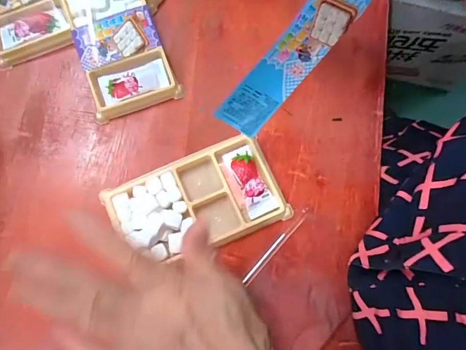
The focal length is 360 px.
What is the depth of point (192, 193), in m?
0.279
